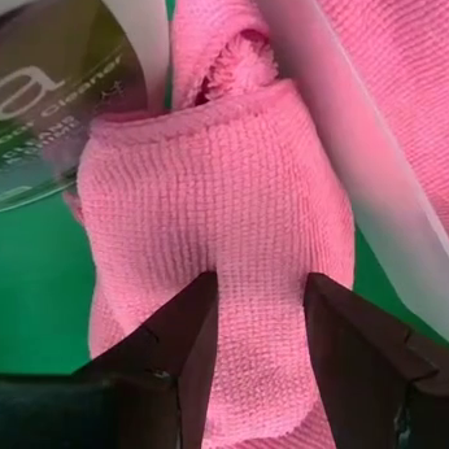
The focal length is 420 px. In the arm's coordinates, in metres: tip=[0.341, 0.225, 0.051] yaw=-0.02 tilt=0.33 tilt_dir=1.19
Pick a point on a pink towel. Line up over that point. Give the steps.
Pink towel: pixel (210, 190)
Going straight down, the gripper lands at: (248, 293)
Offset right in the image ≈ -0.012 m
Offset up in the image ≈ 0.027 m
Image right, in the arm's axes = (cos(yaw), sin(yaw)) = (cos(-0.02), sin(-0.02)) = (1.000, -0.020)
Image up, in the arm's axes = (-sin(yaw), cos(yaw)) = (0.020, 1.000)
Move = offset right × image right + offset up × image up = -0.012 × (1.000, -0.020) + 0.027 × (0.020, 1.000) = (-0.011, 0.027) m
New position = tip + move = (0.341, 0.225) + (-0.011, 0.027) = (0.330, 0.252) m
Distance to move = √((-0.011)² + 0.027²) = 0.029 m
Lined up before the move (within 0.02 m)? 0.029 ≥ 0.02, so no
